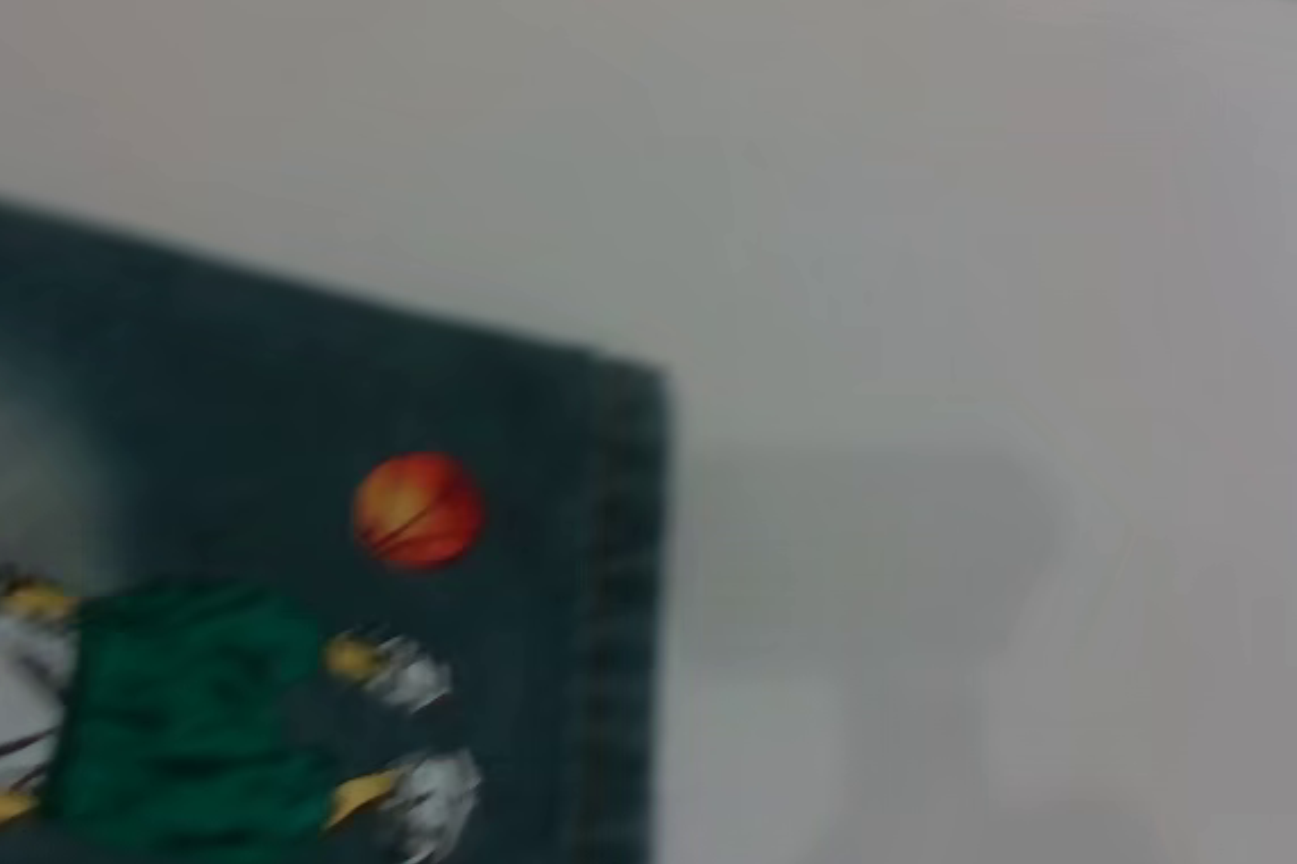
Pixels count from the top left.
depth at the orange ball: 31.4 centimetres
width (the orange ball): 2.9 centimetres
